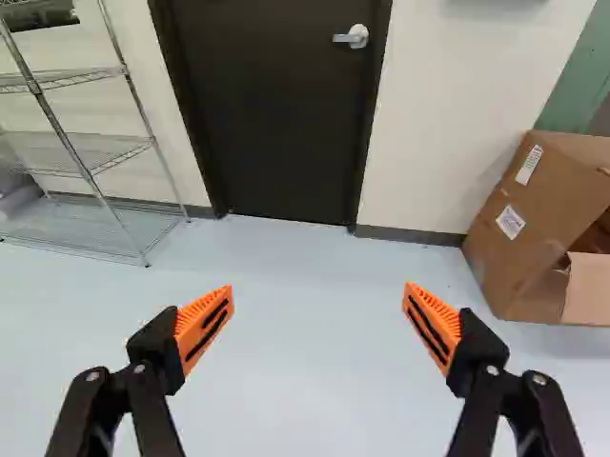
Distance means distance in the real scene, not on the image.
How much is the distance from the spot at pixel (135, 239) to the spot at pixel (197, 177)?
539 millimeters.

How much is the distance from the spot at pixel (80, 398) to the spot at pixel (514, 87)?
1384 millimeters.

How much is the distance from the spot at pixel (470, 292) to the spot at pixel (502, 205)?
447 millimeters.

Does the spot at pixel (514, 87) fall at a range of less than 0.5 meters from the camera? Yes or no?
No.

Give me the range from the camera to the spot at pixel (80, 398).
89 millimeters.

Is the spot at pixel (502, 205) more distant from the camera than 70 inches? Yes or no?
No.

